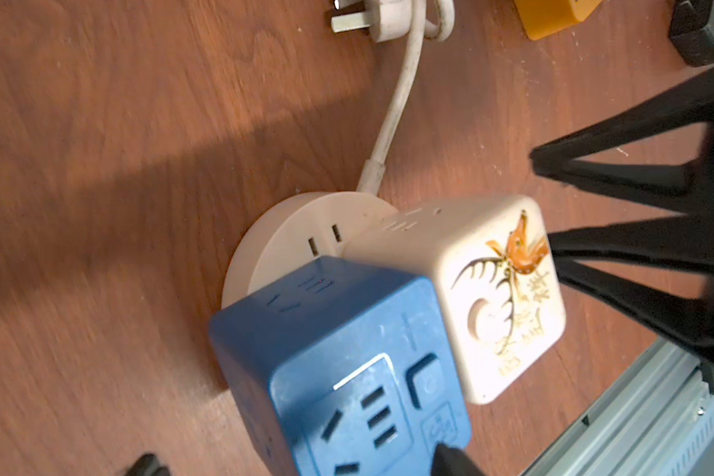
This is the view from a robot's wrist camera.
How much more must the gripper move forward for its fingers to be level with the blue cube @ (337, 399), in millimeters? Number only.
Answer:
16
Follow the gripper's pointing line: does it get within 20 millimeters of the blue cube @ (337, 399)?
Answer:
Yes
